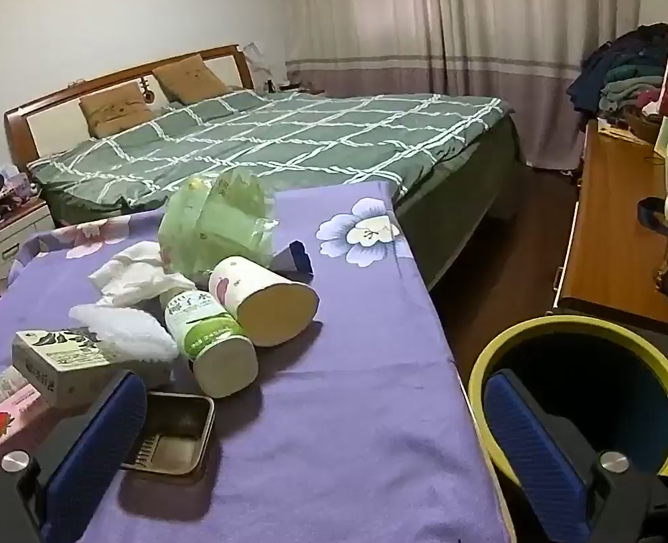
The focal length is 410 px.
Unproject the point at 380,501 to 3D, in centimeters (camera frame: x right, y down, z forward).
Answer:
(2.9, 13.8, 21.9)

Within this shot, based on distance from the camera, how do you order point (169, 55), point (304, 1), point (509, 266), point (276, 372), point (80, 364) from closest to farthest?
point (80, 364), point (276, 372), point (509, 266), point (169, 55), point (304, 1)

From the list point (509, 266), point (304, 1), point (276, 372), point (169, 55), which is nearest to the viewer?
point (276, 372)

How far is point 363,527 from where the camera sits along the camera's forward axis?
8.06 inches

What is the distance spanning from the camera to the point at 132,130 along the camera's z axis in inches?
80.91

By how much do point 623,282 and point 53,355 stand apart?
2.713 ft

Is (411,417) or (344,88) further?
(344,88)

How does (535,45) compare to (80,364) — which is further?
(535,45)

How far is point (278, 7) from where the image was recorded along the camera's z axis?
3108mm

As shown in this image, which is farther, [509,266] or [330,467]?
[509,266]

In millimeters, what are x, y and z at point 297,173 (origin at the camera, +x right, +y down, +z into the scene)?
(-112, -303, 1249)

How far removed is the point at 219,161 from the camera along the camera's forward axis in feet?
4.97

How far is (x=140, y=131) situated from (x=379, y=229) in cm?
209.0

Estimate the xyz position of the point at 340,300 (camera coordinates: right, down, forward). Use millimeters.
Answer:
(6, 28, 399)

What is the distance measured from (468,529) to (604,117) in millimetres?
2099

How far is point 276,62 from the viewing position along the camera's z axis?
3.32m

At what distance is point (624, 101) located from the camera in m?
1.52

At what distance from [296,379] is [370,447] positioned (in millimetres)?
87

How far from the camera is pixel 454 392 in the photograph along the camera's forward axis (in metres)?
0.28

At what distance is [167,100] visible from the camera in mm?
2458

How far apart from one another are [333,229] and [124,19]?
267.6 cm

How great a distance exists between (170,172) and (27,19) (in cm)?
162.4

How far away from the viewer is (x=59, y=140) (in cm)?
196.9
